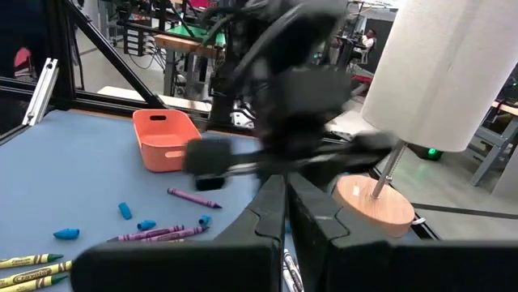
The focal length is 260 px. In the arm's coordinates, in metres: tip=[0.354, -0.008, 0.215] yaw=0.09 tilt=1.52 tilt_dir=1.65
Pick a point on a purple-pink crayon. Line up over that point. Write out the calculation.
Purple-pink crayon: at (175, 191)
Spot straight below the gripper: below the image
Gap right in the image ~ -0.105 m
Gap up in the image ~ 0.263 m
Image right, in the arm's axes = (cos(yaw), sin(yaw)) = (cos(0.09), sin(0.09)) = (0.996, 0.090)
Image up, in the arm's axes = (-sin(yaw), cos(yaw)) = (-0.090, 0.996)
Move = gap right * image right + gap up * image up = -0.105 * (0.996, 0.090) + 0.263 * (-0.090, 0.996) = (-0.128, 0.252) m
New position = tip + move = (0.354, -0.008) + (-0.128, 0.252) = (0.226, 0.244) m
Distance to move = sqrt((-0.128)**2 + 0.252**2) = 0.283 m
Lined up before the move (within 0.02 m)? 0.283 >= 0.02, so no
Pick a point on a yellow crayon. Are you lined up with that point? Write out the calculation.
Yellow crayon: at (29, 274)
Spot straight below the gripper: below the image
Gap right in the image ~ -0.200 m
Gap up in the image ~ 0.096 m
Image right, in the arm's axes = (cos(yaw), sin(yaw)) = (cos(0.09), sin(0.09)) = (0.996, 0.090)
Image up, in the arm's axes = (-sin(yaw), cos(yaw)) = (-0.090, 0.996)
Move = gap right * image right + gap up * image up = -0.200 * (0.996, 0.090) + 0.096 * (-0.090, 0.996) = (-0.208, 0.078) m
New position = tip + move = (0.354, -0.008) + (-0.208, 0.078) = (0.146, 0.070) m
Distance to move = sqrt((-0.208)**2 + 0.078**2) = 0.222 m
Lined up (within 0.02 m)? 0.222 >= 0.02, so no
